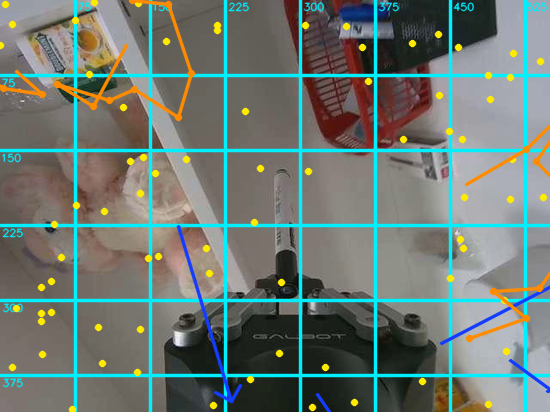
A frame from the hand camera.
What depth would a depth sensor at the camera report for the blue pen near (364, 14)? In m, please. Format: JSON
{"estimate_m": 0.33}

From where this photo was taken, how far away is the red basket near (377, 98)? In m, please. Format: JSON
{"estimate_m": 0.42}

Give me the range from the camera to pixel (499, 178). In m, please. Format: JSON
{"estimate_m": 0.40}

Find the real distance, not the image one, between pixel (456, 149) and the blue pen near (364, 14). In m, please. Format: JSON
{"estimate_m": 0.23}

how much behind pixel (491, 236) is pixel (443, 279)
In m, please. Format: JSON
{"estimate_m": 0.17}

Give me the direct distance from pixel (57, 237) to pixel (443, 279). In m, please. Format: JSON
{"estimate_m": 0.64}

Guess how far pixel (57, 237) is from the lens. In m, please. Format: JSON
{"estimate_m": 0.44}

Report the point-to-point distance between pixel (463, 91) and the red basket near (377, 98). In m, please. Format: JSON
{"estimate_m": 0.10}

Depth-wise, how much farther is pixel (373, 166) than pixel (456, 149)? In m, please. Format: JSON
{"estimate_m": 0.20}

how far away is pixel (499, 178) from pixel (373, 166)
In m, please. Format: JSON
{"estimate_m": 0.26}

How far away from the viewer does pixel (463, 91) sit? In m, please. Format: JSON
{"estimate_m": 0.40}

